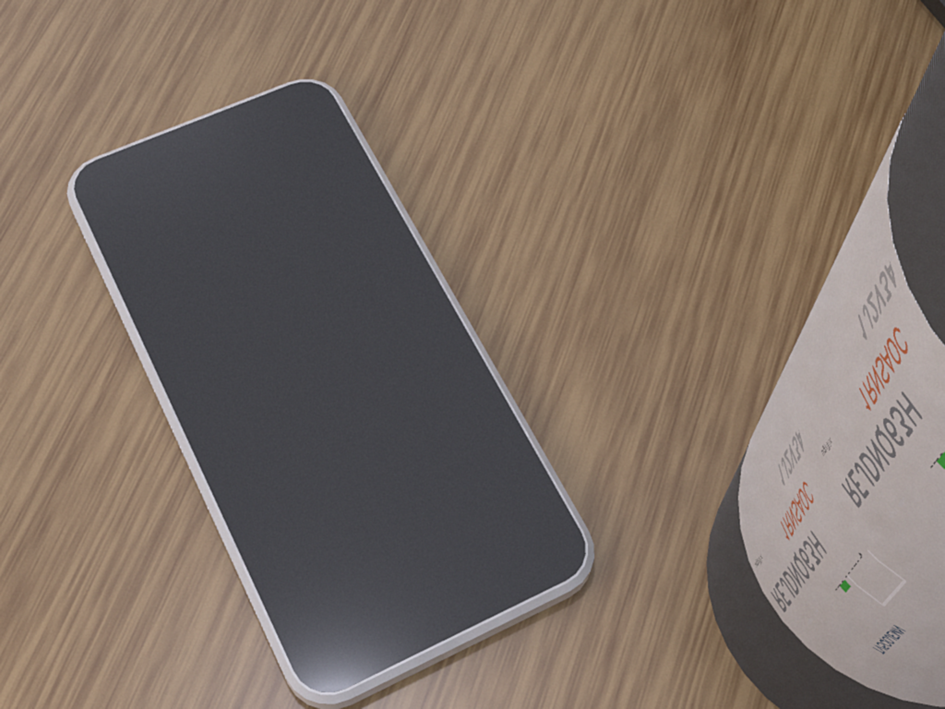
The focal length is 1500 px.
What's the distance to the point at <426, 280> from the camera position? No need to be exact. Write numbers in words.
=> Thirty-six centimetres.
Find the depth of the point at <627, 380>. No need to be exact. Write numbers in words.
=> Thirty-five centimetres.
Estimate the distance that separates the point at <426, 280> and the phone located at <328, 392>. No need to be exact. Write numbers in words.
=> Four centimetres.
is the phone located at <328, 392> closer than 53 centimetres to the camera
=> Yes.
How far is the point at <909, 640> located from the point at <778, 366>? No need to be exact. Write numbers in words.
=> Eleven centimetres.
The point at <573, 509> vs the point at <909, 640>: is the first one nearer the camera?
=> No.
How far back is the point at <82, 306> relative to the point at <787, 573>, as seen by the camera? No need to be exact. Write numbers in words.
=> Nine centimetres.
